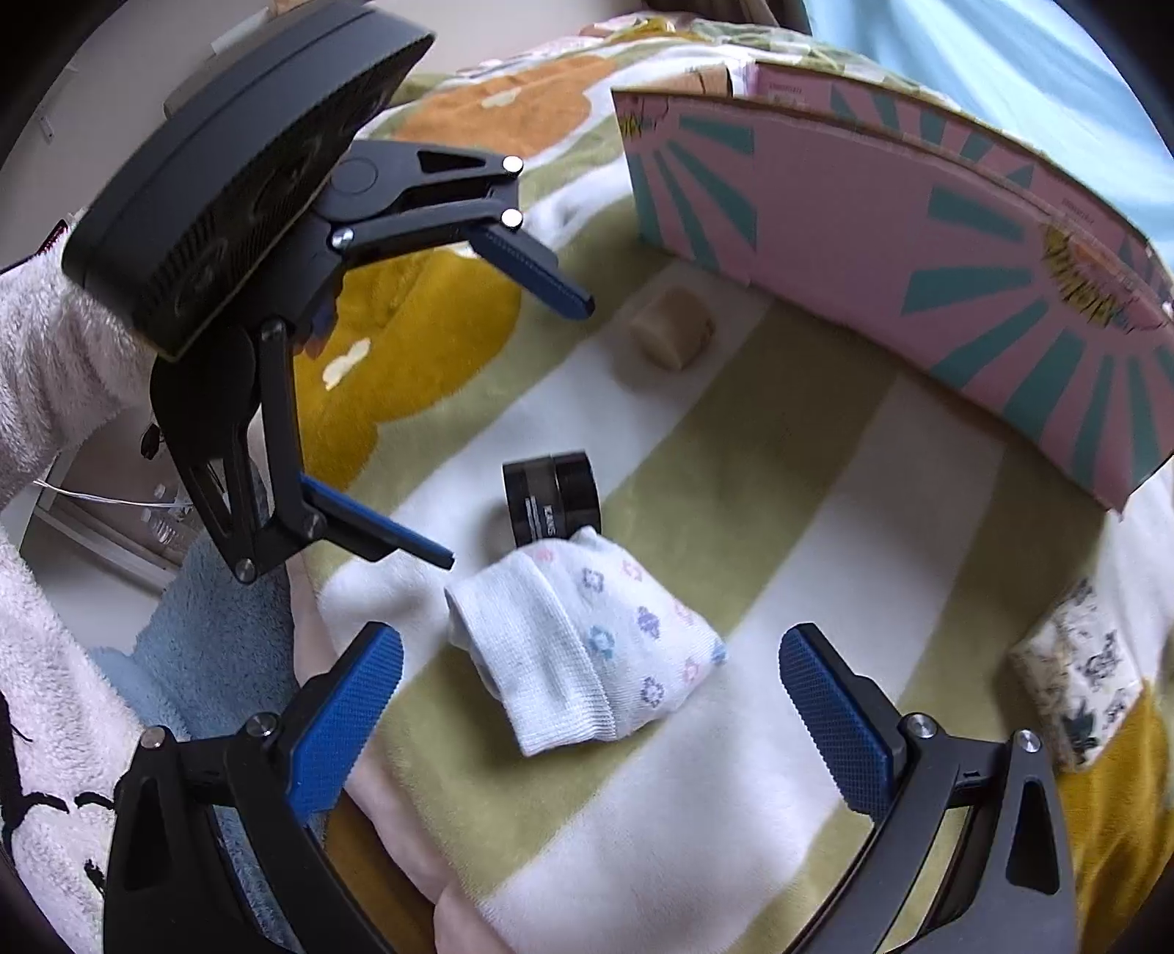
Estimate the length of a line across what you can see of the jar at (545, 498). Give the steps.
Physical size ≈ 3.1 cm
Edge pixels: (507, 505), (596, 490)
Size in the image = √((596 − 507)² + (505 − 490)²) = 90 px
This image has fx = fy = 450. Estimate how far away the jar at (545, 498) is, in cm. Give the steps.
Distance from the camera = focal length × physical size / size in the image = 450 × 3.1 / 90 = 15.5 cm
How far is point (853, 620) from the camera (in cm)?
13.4
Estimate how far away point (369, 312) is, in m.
0.293
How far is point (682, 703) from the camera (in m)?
0.122
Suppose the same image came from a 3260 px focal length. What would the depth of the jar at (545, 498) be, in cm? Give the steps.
Distance from the camera = focal length × physical size / size in the image = 3260 × 3.1 / 90 = 112.3 cm
